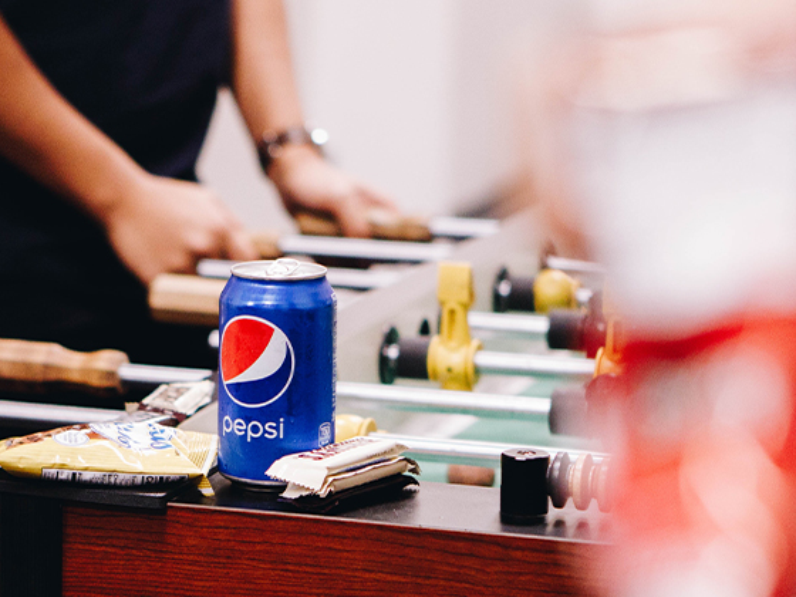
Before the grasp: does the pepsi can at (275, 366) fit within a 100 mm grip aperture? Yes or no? yes
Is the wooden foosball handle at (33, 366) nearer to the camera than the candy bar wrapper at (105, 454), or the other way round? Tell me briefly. The candy bar wrapper, it seems.
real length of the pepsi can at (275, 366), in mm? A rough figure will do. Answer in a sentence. It's 120 mm long.
